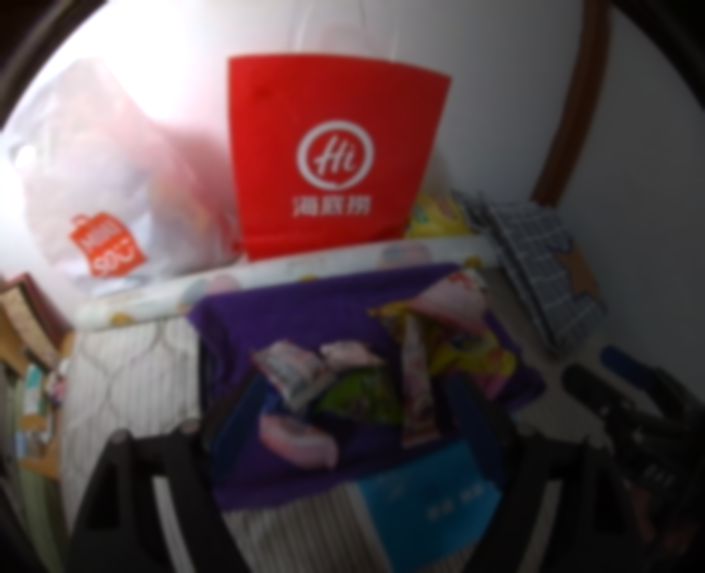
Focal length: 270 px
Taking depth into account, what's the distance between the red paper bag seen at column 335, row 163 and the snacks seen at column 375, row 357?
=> Measured in 3D, the distance from the red paper bag seen at column 335, row 163 to the snacks seen at column 375, row 357 is 8.2 in.
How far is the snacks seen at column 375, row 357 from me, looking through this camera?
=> From the lens, the snacks seen at column 375, row 357 are about 9.2 in away.
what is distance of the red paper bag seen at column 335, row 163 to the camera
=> Measured from the camera, the red paper bag seen at column 335, row 163 is 10.7 in away.
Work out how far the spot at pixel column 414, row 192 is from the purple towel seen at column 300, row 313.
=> Measured point to point, the spot at pixel column 414, row 192 and the purple towel seen at column 300, row 313 are 8.2 in apart.
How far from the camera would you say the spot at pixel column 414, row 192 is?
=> In camera coordinates, the spot at pixel column 414, row 192 has a depth of 12.8 in.
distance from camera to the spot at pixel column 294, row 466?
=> In this image, the depth of the spot at pixel column 294, row 466 is roughly 7.7 in.
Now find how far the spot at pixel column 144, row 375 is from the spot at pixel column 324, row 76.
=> The vector from the spot at pixel column 324, row 76 to the spot at pixel column 144, row 375 has a length of 14.3 in.
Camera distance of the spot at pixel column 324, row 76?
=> The distance between the camera and the spot at pixel column 324, row 76 comes out to 7.5 in.
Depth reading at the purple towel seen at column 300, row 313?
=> In camera coordinates, the purple towel seen at column 300, row 313 has a depth of 12.0 in.
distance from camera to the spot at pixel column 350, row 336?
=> The range from the camera to the spot at pixel column 350, row 336 is 11.7 in.
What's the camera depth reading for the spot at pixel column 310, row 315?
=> The estimated depth of the spot at pixel column 310, row 315 from the camera is 12.0 in.
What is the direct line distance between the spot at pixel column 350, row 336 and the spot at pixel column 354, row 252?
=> In the real scene, the spot at pixel column 350, row 336 and the spot at pixel column 354, row 252 are separated by 4.0 in, point to point.
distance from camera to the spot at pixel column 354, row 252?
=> By my estimate, the spot at pixel column 354, row 252 is 12.8 in from the camera.
